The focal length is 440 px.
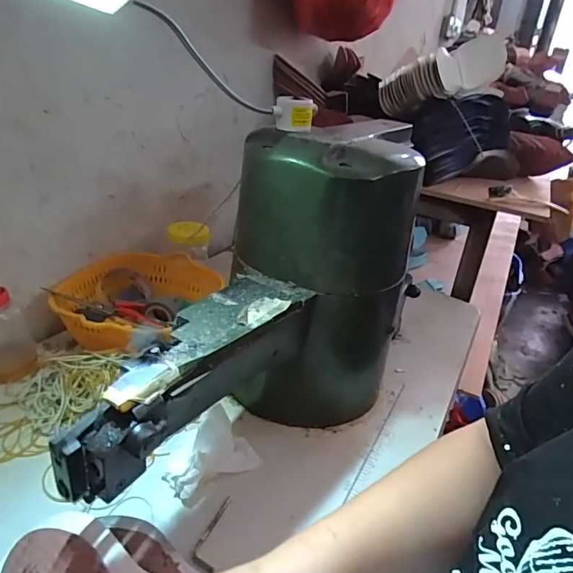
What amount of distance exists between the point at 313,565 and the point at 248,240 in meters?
0.306

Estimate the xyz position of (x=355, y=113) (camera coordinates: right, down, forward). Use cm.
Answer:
(16.4, -41.3, 101.9)

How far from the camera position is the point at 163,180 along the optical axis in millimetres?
747

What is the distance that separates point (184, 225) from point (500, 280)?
1.113 m

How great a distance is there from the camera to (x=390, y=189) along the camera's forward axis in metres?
0.422

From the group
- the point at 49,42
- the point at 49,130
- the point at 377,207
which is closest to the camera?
the point at 377,207

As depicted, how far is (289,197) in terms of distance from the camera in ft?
1.407

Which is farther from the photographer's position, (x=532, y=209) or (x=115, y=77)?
(x=532, y=209)

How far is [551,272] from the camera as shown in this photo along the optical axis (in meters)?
2.451

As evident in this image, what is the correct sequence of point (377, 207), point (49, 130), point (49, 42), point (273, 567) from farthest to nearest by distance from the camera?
point (49, 130) > point (49, 42) > point (377, 207) > point (273, 567)

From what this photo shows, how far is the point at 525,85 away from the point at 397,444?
2.028 m

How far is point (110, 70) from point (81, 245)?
247 mm

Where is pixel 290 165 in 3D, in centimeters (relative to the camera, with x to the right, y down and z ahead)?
(0.4, -11.8, 41.8)

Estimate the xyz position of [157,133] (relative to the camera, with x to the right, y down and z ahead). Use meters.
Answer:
(-0.210, -0.249, 0.702)

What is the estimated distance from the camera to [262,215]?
0.457 m

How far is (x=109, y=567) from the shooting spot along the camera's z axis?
33.0cm

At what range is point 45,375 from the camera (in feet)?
1.738

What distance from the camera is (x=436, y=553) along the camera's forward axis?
0.995ft

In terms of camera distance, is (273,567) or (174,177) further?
(174,177)

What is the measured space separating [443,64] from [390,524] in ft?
2.588

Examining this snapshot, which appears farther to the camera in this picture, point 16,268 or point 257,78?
point 257,78

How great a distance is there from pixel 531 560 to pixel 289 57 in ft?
3.673

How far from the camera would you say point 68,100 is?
1.795 ft
